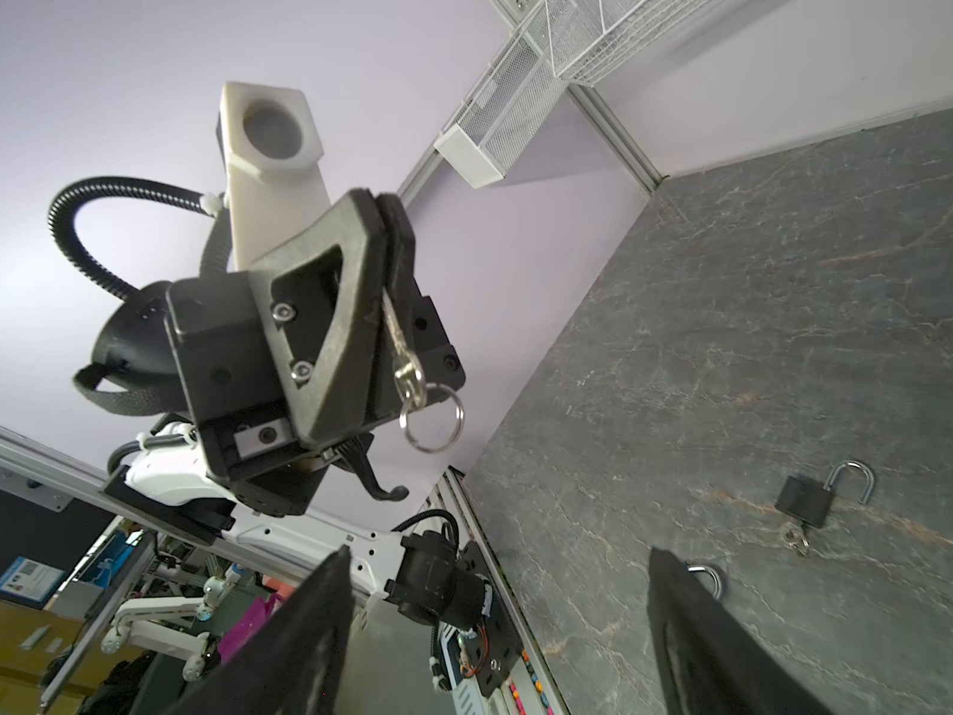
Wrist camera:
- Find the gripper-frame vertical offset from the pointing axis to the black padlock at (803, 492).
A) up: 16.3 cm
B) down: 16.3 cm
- B) down: 16.3 cm
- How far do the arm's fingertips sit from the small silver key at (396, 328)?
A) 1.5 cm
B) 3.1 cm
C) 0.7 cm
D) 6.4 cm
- D) 6.4 cm
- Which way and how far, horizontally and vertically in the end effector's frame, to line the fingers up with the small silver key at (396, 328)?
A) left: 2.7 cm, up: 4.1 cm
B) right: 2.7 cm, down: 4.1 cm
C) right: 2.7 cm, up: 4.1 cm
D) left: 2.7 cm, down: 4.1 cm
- A) left: 2.7 cm, up: 4.1 cm
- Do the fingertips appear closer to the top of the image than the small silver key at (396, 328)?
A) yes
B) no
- B) no
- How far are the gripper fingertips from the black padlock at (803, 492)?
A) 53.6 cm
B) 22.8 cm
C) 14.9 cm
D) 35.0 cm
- D) 35.0 cm
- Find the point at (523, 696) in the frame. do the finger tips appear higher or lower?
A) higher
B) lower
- A) higher
